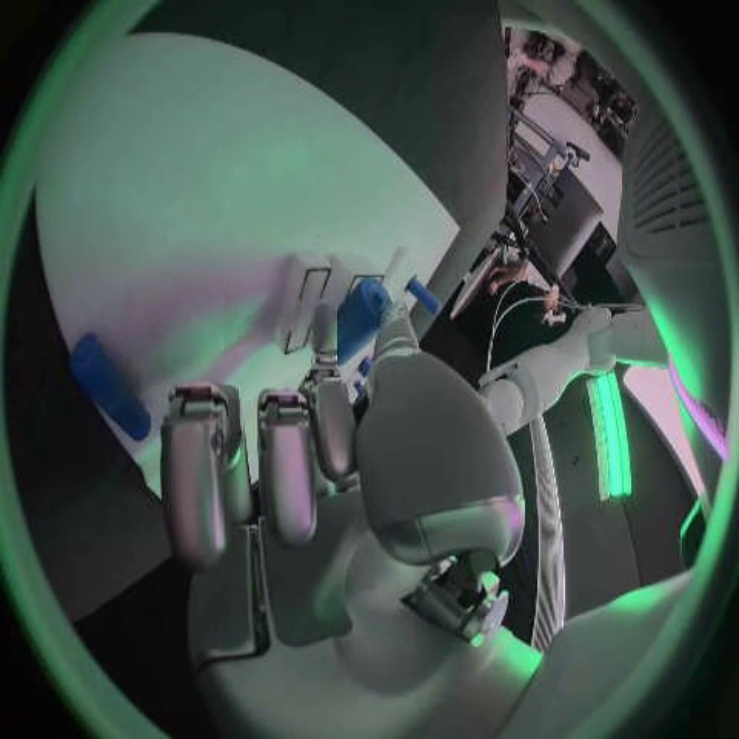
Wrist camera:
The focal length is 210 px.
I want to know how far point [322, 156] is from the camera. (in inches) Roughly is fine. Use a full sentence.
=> From the lens, point [322, 156] is about 3 inches away.
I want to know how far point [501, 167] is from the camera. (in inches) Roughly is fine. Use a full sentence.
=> From the lens, point [501, 167] is about 9 inches away.
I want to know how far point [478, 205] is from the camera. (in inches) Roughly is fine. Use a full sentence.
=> From the lens, point [478, 205] is about 11 inches away.
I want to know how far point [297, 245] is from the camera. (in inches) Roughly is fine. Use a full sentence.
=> From the lens, point [297, 245] is about 4 inches away.
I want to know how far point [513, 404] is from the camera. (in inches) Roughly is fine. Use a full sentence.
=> From the lens, point [513, 404] is about 12 inches away.
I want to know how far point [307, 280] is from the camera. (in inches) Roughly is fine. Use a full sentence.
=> From the lens, point [307, 280] is about 4 inches away.
